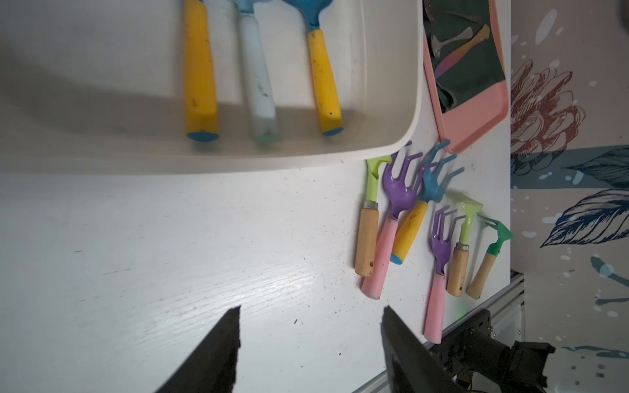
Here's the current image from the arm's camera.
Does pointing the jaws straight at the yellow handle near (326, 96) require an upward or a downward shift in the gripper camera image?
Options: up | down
up
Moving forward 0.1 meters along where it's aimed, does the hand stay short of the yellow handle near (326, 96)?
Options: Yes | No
Yes
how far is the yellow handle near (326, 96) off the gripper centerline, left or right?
right by 0.017 meters
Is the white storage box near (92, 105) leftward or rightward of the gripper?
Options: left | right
left
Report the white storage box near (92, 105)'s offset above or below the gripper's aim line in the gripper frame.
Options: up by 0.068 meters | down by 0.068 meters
up by 0.068 meters
